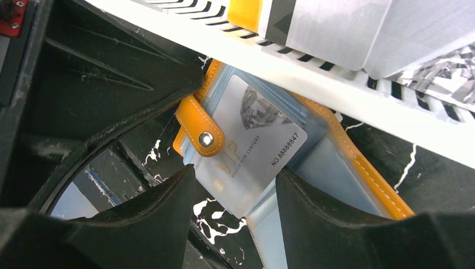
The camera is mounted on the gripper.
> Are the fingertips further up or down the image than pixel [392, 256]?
up
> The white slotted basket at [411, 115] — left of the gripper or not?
nope
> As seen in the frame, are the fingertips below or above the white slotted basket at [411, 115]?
below
